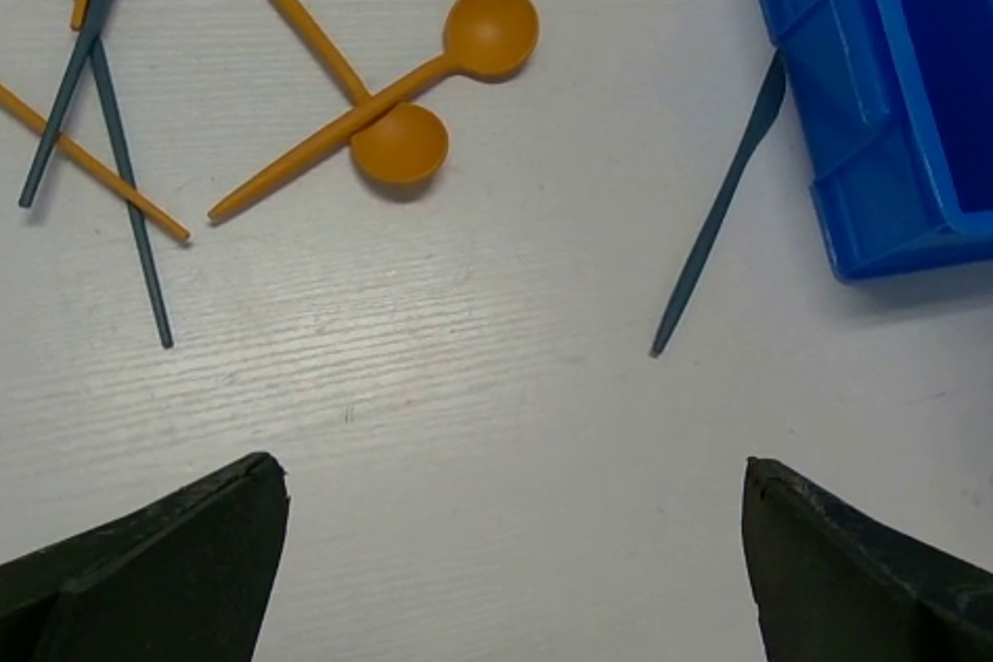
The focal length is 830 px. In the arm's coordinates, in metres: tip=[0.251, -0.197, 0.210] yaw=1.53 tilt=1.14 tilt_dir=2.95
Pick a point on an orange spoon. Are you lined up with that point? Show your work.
Orange spoon: at (493, 30)
Going straight down, the gripper lands at: (376, 530)
Error right in the picture ~ 0.039 m
Error up in the picture ~ 0.229 m
Picture right, in the arm's axes = (cos(yaw), sin(yaw)) = (cos(1.53), sin(1.53)) = (0.041, 0.999)
Picture up, in the arm's axes = (-sin(yaw), cos(yaw)) = (-0.999, 0.041)
Move = error right * picture right + error up * picture up = 0.039 * (0.041, 0.999) + 0.229 * (-0.999, 0.041) = (-0.227, 0.048) m
New position = tip + move = (0.251, -0.197) + (-0.227, 0.048) = (0.024, -0.149) m
Length of the move = sqrt((-0.227)**2 + 0.048**2) = 0.232 m
Lined up (within 0.02 m)? 0.232 >= 0.02, so no
